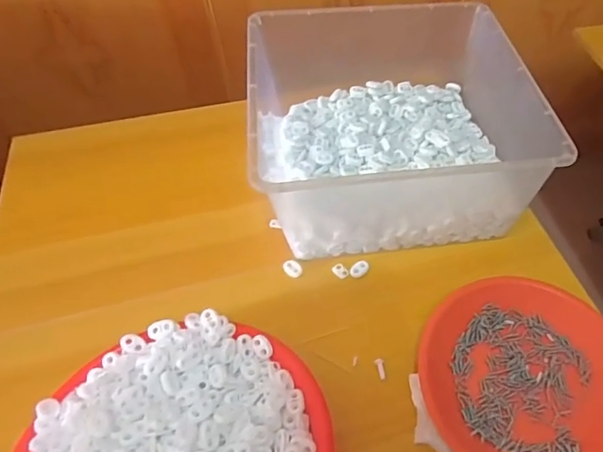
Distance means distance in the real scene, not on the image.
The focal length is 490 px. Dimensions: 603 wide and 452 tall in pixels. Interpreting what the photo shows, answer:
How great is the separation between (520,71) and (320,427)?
413 millimetres

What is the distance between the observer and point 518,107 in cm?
50.5

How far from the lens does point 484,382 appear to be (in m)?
0.431

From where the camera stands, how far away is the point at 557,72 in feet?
3.111

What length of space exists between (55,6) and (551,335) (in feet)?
2.636

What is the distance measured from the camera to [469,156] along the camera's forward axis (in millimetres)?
559

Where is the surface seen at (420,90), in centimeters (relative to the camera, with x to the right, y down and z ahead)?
(16.2, -18.3, 63.9)

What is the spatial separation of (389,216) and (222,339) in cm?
20.6

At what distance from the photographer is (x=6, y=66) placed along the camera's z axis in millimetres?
826

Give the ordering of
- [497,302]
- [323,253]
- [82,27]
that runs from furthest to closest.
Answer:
[82,27] > [323,253] > [497,302]

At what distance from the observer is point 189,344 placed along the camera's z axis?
1.478 feet

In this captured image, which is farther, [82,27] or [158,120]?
[82,27]

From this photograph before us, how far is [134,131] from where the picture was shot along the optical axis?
2.258 ft

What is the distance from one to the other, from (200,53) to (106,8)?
14.3 centimetres

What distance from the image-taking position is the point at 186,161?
0.651 meters

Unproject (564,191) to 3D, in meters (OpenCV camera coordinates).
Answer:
(0.619, -0.082, 1.066)

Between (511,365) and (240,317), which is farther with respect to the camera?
(240,317)

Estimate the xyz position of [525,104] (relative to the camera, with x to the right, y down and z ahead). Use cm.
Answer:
(24.1, -13.0, 49.0)

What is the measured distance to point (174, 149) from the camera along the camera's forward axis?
2.182 feet

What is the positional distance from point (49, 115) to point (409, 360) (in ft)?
2.414

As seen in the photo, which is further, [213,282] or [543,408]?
[213,282]

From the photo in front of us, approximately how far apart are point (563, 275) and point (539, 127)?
168 mm

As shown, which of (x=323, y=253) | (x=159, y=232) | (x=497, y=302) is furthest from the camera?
(x=159, y=232)
